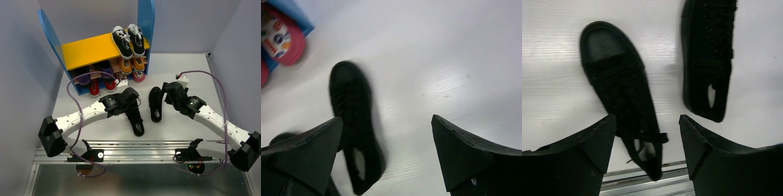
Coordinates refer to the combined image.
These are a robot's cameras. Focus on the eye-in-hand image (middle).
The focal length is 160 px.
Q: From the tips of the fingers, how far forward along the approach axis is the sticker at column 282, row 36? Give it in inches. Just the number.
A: 9.7
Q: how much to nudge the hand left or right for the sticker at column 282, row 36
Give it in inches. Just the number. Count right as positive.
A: -9.2
